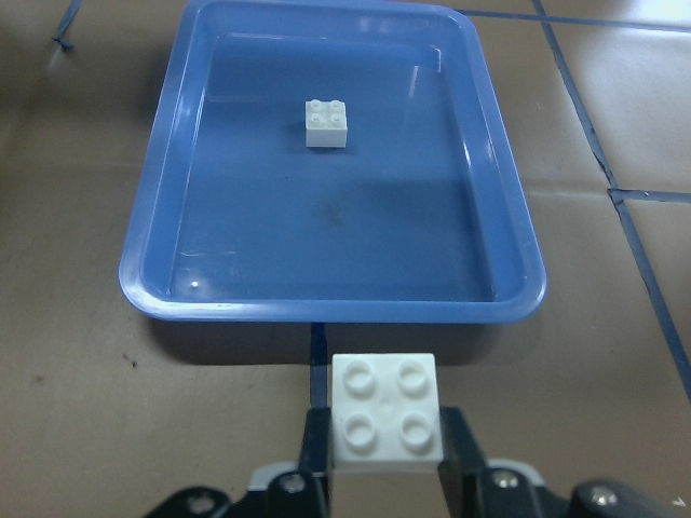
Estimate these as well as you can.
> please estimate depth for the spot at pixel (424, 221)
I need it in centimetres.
Around 37.4 cm
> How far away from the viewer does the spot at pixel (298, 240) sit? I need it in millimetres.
Around 356 mm
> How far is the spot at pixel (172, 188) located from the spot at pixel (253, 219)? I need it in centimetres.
Around 6.0 cm
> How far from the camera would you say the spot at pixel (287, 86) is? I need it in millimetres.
Around 445 mm
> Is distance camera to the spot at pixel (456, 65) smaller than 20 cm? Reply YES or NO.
NO
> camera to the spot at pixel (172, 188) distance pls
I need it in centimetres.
Around 35.4 cm
